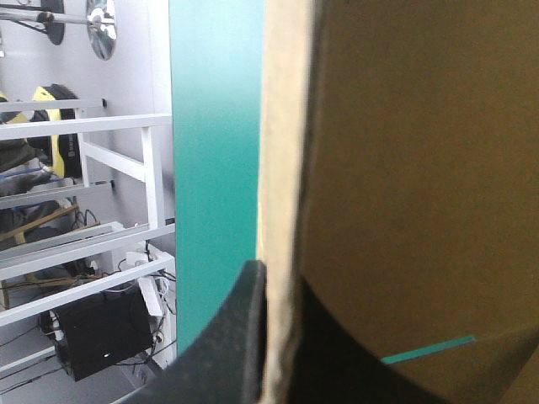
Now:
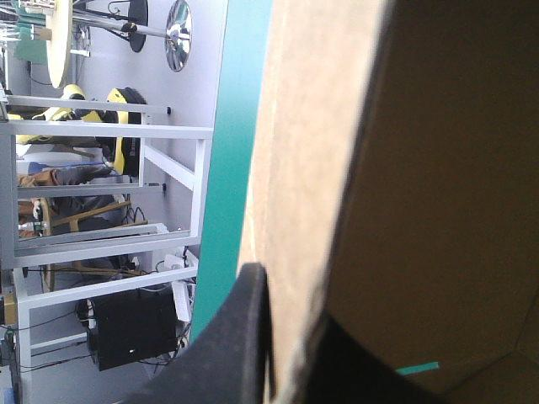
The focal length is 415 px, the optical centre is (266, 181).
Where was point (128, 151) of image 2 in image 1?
[66, 151]
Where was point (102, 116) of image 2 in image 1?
[30, 116]
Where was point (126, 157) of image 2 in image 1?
[65, 159]
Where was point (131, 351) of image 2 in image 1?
[106, 355]
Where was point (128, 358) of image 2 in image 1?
[104, 364]
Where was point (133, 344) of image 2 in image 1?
[107, 348]
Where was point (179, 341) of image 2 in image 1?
[155, 336]
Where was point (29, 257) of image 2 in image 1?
out of view
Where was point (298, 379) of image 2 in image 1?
on the gripper
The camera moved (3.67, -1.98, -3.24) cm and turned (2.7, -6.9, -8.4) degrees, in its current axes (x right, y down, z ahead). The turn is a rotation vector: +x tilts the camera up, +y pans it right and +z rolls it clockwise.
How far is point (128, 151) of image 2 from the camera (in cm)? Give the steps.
Same point in image 1: (66, 151)
Lens distortion: small
With the camera's turn undone = (66, 151) rotated by (-2.7, 6.9, 8.4) degrees = (130, 148)
Disparity in y = 148 - 151 = -3 px, too small to triangulate
Depth by eye ≈ 447.8 cm
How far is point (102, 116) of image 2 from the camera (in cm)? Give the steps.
Same point in image 1: (30, 116)
Lens distortion: small
With the camera's turn undone = (30, 116) rotated by (-2.7, 6.9, 8.4) degrees = (103, 111)
Disparity in y = 111 - 116 = -5 px, too small to triangulate
Depth by eye ≈ 423.5 cm
